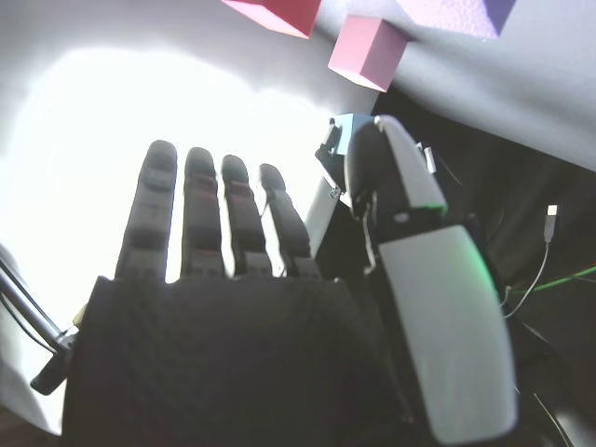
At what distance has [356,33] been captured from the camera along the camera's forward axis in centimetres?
37.8

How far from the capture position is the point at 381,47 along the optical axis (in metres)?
0.374

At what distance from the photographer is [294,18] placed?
27.0 cm

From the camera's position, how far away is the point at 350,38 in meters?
0.384

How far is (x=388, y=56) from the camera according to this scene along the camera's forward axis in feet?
1.270
